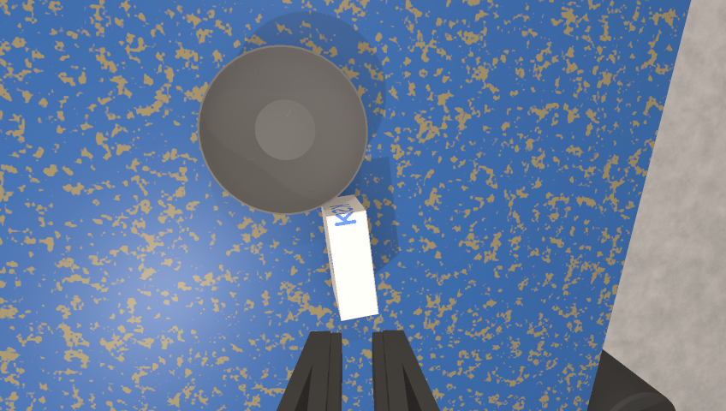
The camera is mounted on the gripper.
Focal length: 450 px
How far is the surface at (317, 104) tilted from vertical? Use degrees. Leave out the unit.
45
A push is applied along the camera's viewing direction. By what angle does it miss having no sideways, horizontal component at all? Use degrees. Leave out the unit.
15
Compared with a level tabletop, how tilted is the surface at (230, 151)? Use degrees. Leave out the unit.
51
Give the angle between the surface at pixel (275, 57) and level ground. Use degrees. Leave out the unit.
61
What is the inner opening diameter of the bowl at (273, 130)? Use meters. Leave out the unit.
0.111
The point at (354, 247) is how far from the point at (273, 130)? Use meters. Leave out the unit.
0.111
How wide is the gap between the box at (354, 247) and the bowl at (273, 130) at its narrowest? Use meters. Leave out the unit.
0.005
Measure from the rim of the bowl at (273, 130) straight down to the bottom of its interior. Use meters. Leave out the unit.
0.045
